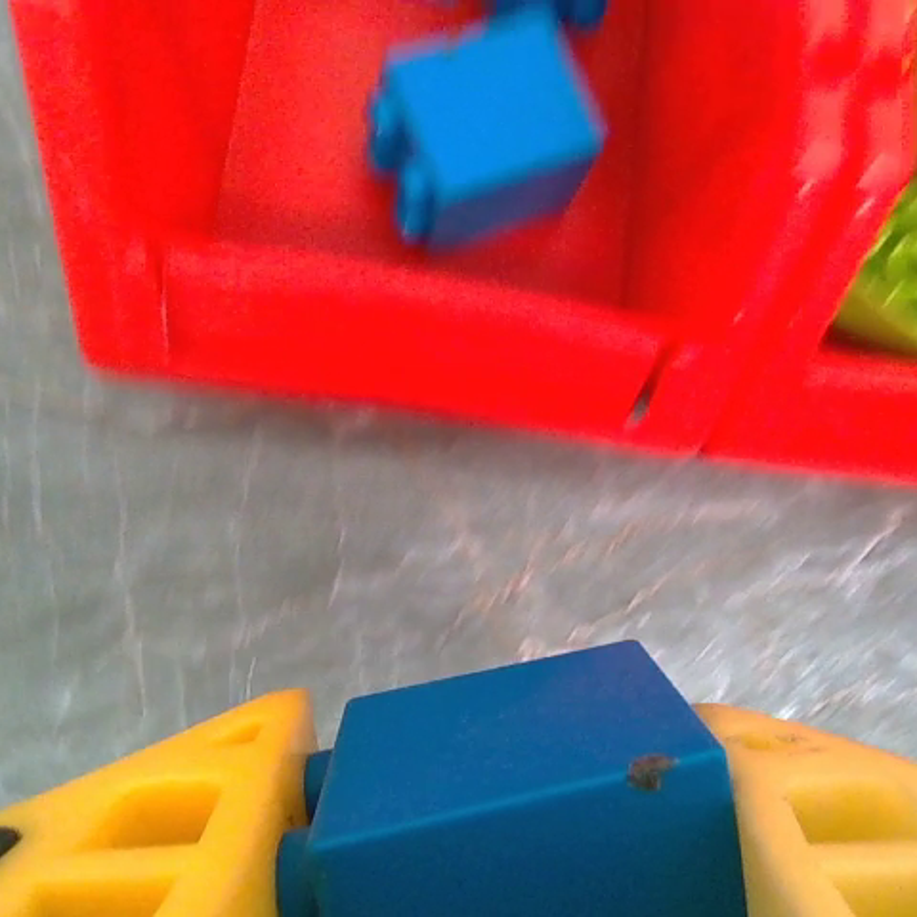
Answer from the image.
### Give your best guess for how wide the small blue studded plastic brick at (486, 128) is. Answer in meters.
around 0.049 meters

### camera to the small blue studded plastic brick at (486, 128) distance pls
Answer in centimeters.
around 15.2 centimeters

